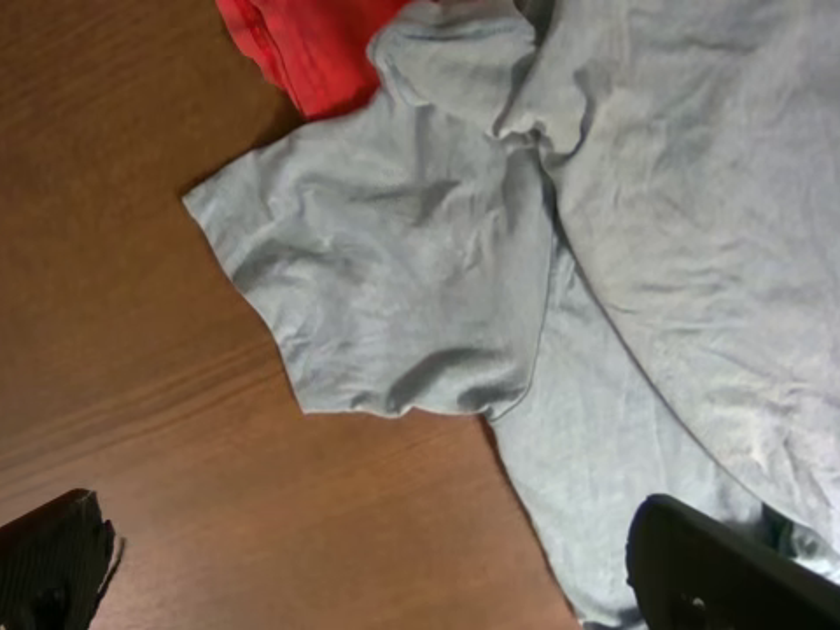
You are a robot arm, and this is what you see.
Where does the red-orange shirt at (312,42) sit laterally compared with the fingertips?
Left by 2.8cm
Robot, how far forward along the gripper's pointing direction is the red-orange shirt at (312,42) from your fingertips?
About 22.6cm
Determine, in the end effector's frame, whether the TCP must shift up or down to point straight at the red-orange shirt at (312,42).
Up
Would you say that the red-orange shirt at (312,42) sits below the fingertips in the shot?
No
